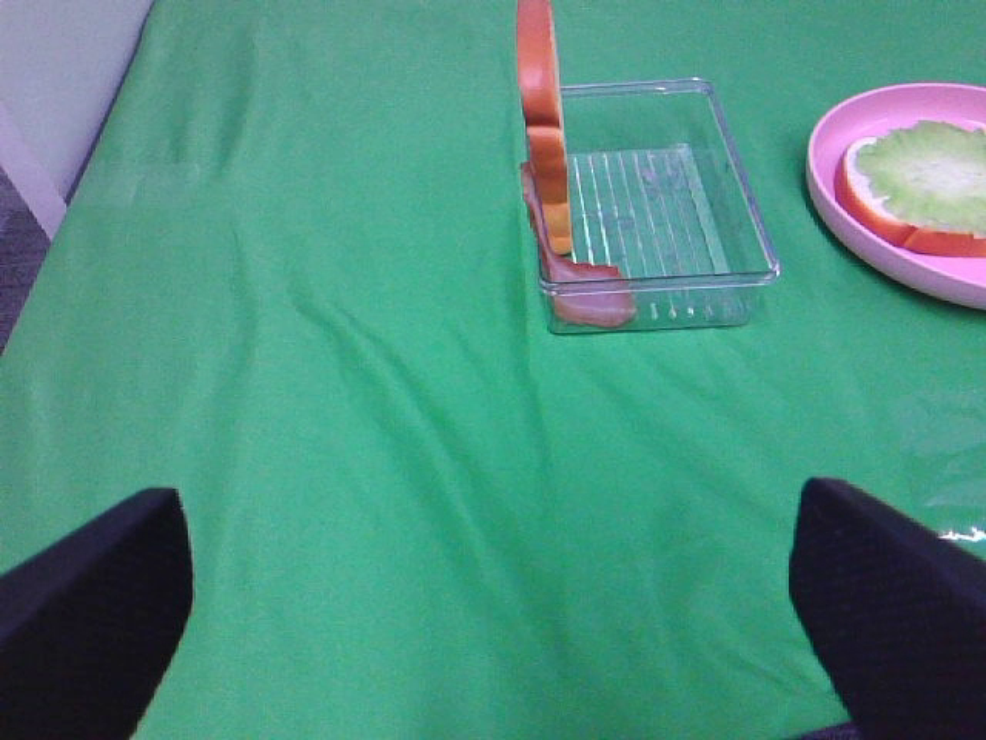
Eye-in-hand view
| end effector lateral offset to the plate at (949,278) (millimetres; use signs: + is right) | +264 |
| camera range to the plate (millimetres) | 434 |
